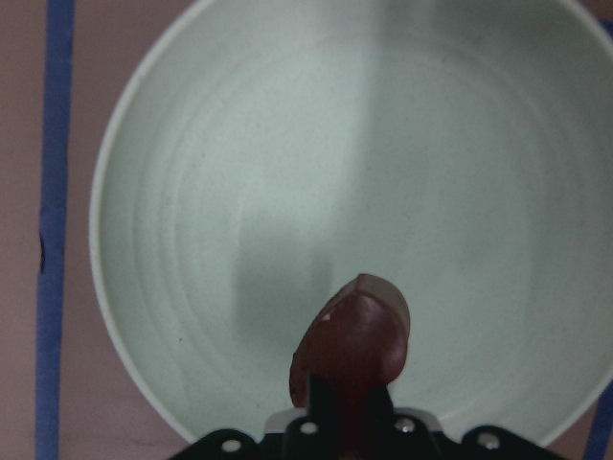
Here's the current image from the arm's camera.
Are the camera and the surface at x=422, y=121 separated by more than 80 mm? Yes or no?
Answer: Yes.
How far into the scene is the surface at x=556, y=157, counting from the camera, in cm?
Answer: The z-distance from the camera to the surface at x=556, y=157 is 16.7 cm.
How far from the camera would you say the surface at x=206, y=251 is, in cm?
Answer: The distance from the camera to the surface at x=206, y=251 is 17.2 cm.
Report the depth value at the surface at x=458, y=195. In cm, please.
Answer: The surface at x=458, y=195 has a depth from the camera of 17.2 cm.
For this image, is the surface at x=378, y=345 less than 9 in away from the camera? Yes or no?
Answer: Yes.
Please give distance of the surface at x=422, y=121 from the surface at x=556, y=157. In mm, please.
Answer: The surface at x=422, y=121 and the surface at x=556, y=157 are 53 mm apart.
